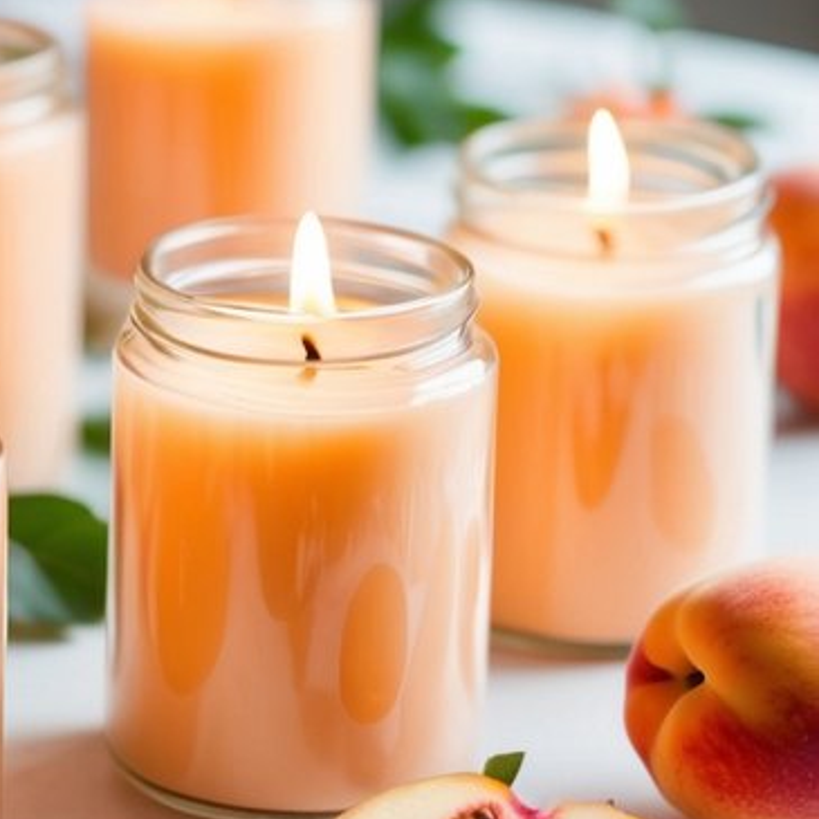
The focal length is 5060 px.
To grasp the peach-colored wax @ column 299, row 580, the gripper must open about 6.5 cm.
